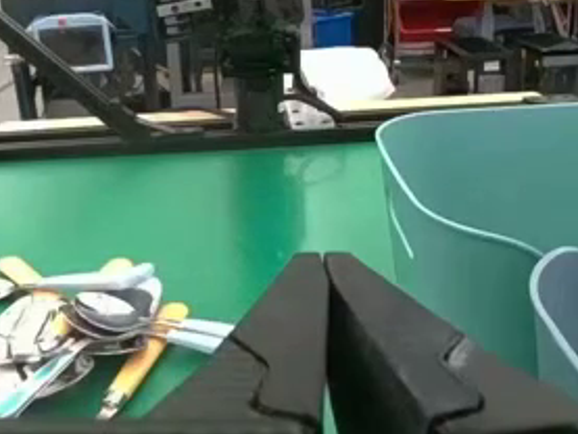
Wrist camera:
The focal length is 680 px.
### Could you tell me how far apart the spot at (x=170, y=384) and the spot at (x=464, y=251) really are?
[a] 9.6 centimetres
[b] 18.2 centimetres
[b]

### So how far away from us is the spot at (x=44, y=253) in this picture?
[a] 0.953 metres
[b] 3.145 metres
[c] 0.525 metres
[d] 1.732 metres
[c]

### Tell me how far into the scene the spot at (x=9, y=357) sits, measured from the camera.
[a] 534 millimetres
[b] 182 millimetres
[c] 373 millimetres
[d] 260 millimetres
[c]

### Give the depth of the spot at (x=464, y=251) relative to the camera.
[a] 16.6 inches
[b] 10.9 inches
[b]

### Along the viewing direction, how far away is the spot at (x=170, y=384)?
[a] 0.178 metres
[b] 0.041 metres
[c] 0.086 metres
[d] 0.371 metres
[d]

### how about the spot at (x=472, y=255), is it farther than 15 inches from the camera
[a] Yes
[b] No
[b]

